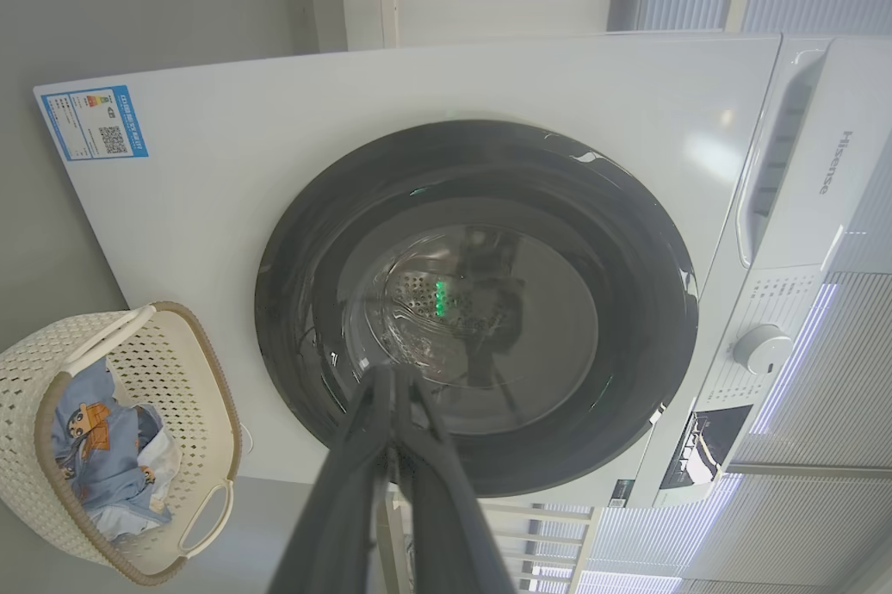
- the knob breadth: 4.9 centimetres
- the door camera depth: 50.5 centimetres
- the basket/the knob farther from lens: The knob
